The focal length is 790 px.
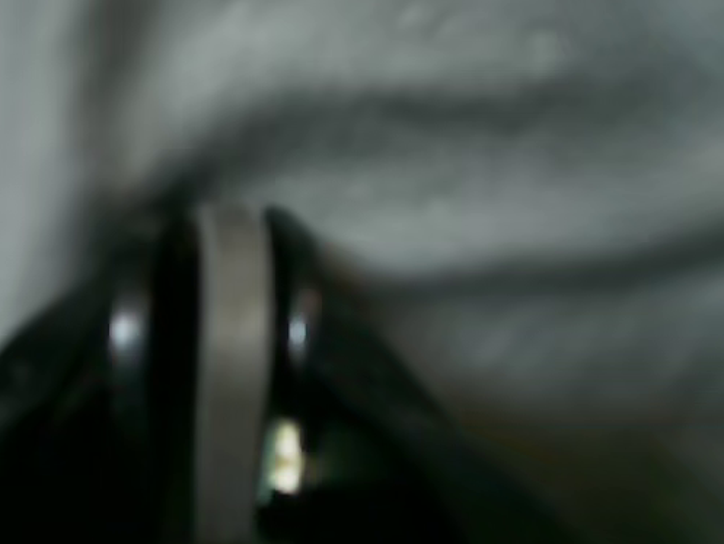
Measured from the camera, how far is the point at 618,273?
12.8cm

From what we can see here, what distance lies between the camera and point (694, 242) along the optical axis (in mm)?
129

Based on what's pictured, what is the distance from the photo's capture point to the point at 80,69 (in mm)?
109

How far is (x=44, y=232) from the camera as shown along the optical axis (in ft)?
0.360

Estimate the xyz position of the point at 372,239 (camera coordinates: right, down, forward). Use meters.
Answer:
(0.001, -0.005, 0.120)

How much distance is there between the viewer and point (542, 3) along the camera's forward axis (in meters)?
0.126

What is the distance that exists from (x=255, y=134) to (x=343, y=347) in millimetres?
42

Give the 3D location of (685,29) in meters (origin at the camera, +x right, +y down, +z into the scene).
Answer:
(0.046, -0.036, 0.131)

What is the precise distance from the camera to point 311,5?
11.8cm

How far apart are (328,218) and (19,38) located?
5.2 centimetres

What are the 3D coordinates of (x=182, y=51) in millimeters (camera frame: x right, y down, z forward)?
(-26, -32, 113)

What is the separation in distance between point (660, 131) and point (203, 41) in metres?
0.069

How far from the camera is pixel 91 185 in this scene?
0.110m

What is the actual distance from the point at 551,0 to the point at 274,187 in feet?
0.161

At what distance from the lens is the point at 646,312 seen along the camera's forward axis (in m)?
0.130

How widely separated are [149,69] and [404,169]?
0.132 ft

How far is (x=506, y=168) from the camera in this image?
0.125 metres
